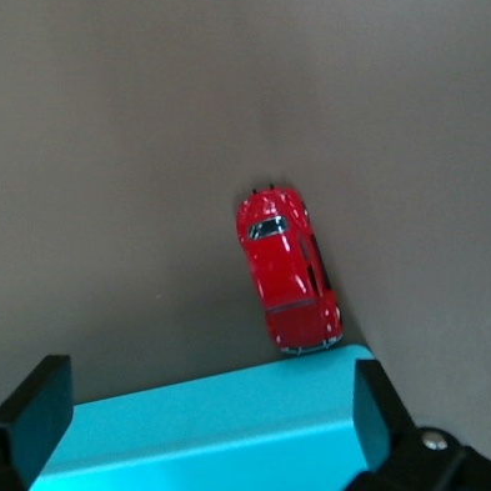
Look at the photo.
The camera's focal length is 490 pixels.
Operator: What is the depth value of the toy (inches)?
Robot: 10.1 inches.
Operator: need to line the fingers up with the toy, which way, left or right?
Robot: Right.
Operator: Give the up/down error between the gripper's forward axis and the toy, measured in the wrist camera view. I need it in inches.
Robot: 0.2 inches up.
